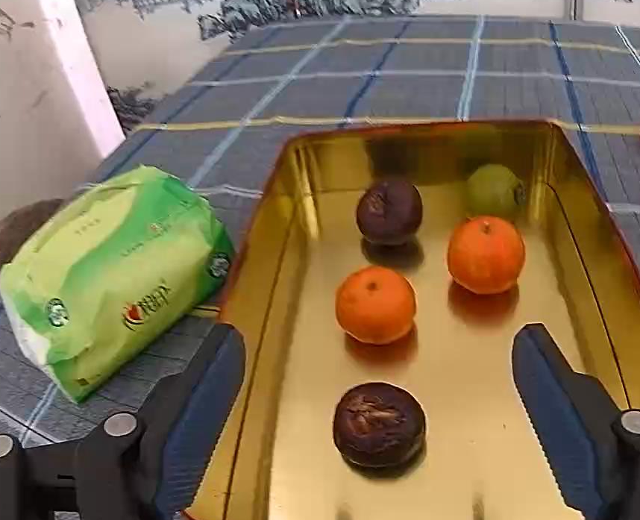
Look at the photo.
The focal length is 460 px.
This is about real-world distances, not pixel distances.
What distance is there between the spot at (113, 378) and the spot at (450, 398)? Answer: 18.0 centimeters
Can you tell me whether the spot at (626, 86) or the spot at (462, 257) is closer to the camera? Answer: The spot at (462, 257)
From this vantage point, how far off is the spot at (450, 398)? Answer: 19.5 centimeters
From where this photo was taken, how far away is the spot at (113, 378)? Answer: 23.6 centimeters
